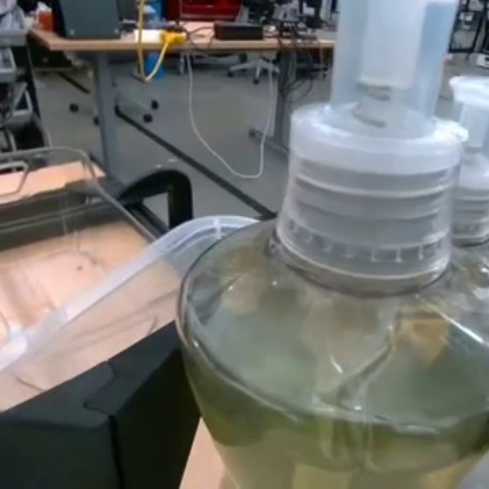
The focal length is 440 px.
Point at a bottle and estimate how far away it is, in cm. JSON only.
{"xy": [357, 338], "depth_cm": 7.2}
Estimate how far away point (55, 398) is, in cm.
6.2
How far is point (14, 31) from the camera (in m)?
1.653
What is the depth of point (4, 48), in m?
1.663
